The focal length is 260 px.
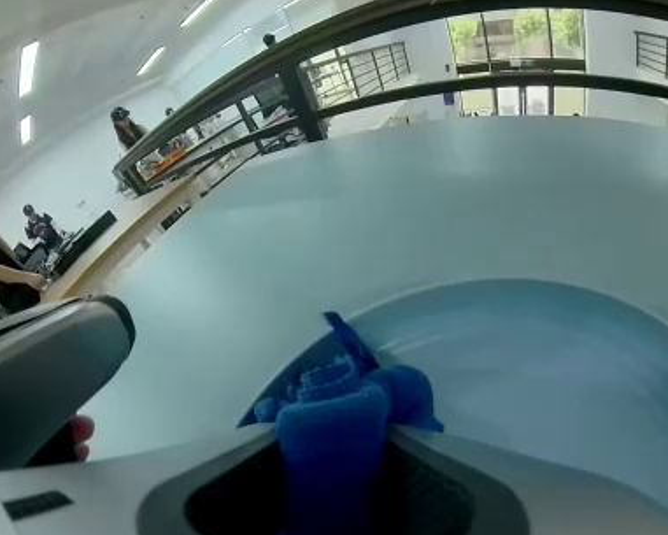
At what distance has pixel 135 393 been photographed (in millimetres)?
193

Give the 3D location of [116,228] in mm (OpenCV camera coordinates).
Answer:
(-914, -177, 915)

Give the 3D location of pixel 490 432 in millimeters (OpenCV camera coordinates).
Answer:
(74, 76, 99)

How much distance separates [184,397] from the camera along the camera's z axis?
175 millimetres

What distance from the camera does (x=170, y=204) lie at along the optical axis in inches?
36.59

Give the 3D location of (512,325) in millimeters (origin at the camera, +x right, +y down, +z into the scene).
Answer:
(95, 30, 122)

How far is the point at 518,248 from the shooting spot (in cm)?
18.1

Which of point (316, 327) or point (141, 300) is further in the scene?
point (141, 300)

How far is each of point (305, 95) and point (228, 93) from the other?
299 mm

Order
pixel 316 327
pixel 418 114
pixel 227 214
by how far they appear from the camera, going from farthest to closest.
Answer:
pixel 418 114 → pixel 227 214 → pixel 316 327

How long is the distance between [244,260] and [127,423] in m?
0.206

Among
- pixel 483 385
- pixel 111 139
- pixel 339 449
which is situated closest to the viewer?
pixel 339 449

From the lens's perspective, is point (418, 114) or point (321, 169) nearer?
point (321, 169)

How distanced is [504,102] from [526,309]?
25.897ft

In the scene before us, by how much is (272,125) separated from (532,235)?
89.5 cm

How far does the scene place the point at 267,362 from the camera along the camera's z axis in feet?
0.588

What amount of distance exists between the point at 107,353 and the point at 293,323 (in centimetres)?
14.4

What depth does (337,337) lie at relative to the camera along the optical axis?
138mm

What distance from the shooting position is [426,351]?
132 millimetres

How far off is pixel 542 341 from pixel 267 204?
0.385m

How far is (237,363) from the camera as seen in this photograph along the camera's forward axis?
18.6cm

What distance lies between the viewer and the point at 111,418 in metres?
0.178
